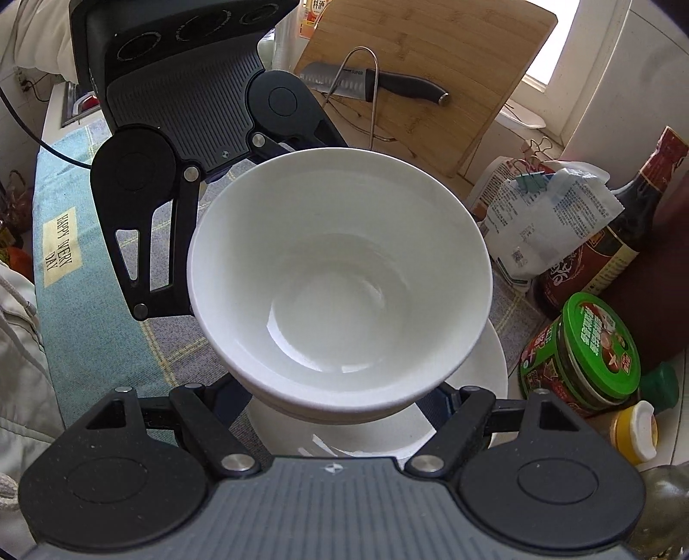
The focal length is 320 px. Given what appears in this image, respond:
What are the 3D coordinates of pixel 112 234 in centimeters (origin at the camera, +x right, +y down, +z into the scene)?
(-9.8, -2.6, 11.6)

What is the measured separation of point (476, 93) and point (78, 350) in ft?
1.521

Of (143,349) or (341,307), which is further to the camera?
(143,349)

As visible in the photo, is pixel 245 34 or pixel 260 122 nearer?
pixel 245 34

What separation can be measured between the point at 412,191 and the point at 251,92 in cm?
10.0

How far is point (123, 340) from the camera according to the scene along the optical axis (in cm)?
22.4

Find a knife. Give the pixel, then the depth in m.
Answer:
(409, 85), 0.306 m

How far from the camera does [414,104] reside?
0.327 m

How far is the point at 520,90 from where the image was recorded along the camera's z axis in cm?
36.0

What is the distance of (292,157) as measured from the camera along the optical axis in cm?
12.2

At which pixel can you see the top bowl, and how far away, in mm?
(340, 279), 142 mm

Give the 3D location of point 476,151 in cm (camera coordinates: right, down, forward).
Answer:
(20.5, -20.4, 39.3)

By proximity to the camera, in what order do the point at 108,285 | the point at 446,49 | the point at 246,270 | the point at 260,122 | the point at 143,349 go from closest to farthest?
1. the point at 246,270
2. the point at 260,122
3. the point at 143,349
4. the point at 108,285
5. the point at 446,49

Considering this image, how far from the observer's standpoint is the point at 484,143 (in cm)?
37.5

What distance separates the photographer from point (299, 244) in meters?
0.138

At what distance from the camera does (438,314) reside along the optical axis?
115 mm

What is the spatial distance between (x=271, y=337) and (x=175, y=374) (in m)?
0.135

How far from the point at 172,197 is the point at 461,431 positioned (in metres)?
0.146

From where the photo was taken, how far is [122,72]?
0.086 m
